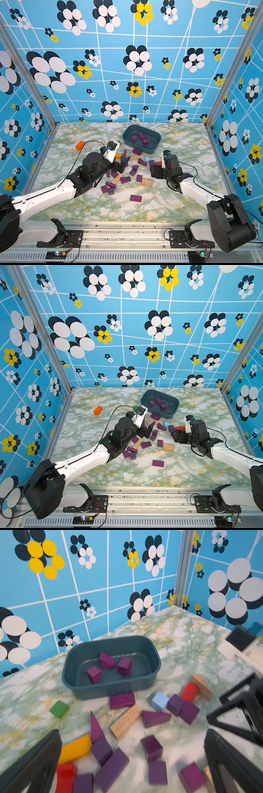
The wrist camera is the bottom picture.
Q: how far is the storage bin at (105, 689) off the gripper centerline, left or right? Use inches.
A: 2.2 in to the left
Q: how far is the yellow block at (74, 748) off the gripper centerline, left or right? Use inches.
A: 4.2 in to the left
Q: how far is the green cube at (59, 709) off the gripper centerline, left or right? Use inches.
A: 6.5 in to the left
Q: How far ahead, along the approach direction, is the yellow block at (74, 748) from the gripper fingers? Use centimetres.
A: 11.4 cm
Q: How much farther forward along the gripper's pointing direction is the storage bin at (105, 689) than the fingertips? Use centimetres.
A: 21.4 cm
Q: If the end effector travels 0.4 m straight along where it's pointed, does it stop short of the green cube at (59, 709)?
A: No
